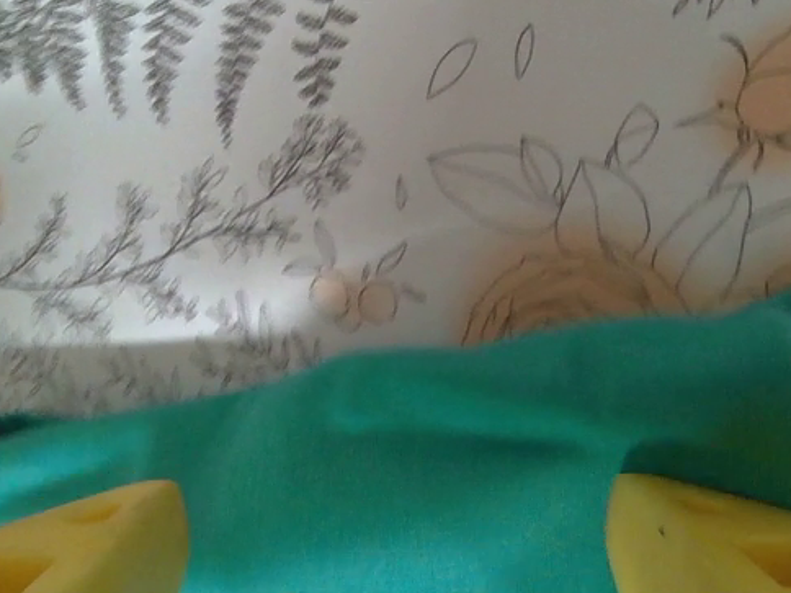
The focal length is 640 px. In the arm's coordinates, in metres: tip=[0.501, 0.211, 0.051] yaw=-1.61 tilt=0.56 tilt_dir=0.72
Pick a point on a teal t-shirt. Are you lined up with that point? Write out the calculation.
Teal t-shirt: pixel (389, 502)
Spot straight below the gripper: (430, 473)
Gap right in the picture ≈ -0.007 m
Gap up in the picture ≈ -0.005 m
Picture right, in the arm's axes = (cos(yaw), sin(yaw)) = (cos(-1.61), sin(-1.61)) = (-0.039, -0.999)
Picture up, in the arm's axes = (-sin(yaw), cos(yaw)) = (0.999, -0.039)
Move = gap right · picture right + gap up · picture up = -0.007 · (-0.039, -0.999) + (-0.005) · (0.999, -0.039) = (-0.005, 0.007) m
Target = tip + move = (0.501, 0.211) + (-0.005, 0.007) = (0.496, 0.218) m
Length of the move = √((-0.005)² + 0.007²) = 0.009 m
Lined up (within 0.02 m)? 0.009 < 0.02, so yes
